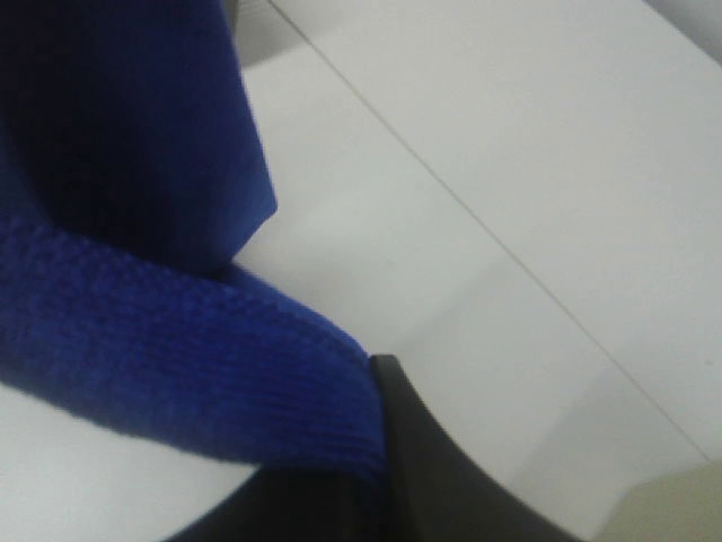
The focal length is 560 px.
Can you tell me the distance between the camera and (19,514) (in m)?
0.429

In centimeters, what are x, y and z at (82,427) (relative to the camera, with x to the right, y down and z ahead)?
(-22.6, 14.3, 46.4)

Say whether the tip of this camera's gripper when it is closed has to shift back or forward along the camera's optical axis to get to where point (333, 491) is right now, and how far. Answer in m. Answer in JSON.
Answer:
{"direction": "back", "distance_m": 0.050}

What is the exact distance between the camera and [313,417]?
0.090 meters

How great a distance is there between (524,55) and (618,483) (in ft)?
1.783

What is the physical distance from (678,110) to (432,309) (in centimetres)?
50.4

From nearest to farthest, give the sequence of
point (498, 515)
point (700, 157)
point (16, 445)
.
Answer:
point (498, 515), point (16, 445), point (700, 157)

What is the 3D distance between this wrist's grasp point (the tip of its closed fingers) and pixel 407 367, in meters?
0.440

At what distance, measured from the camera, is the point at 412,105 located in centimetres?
69.5

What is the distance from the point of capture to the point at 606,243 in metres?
0.672

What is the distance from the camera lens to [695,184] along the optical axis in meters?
0.748

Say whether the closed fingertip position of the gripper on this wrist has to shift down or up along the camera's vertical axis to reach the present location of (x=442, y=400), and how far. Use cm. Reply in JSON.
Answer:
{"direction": "down", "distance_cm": 11.2}

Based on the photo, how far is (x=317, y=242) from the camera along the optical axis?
58.5 centimetres

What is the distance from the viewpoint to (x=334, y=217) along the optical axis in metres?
0.602

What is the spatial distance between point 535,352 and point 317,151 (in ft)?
1.048

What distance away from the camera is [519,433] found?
550 mm

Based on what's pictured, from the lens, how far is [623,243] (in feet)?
2.224

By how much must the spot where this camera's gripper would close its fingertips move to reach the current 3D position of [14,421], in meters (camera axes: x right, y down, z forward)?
(-0.277, 0.104, 0.334)

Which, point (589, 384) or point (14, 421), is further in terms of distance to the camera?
point (589, 384)

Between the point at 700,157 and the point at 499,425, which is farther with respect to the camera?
the point at 700,157

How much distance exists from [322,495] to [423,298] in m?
0.522

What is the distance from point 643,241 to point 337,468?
27.60 inches

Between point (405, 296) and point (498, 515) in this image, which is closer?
point (498, 515)

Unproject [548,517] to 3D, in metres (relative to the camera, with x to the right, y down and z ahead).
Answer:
(0.172, 0.244, 0.522)

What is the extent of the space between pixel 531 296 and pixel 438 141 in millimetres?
213

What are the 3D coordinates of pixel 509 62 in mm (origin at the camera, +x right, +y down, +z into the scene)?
(200, -255, 767)

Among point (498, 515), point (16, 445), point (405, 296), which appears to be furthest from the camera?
point (405, 296)
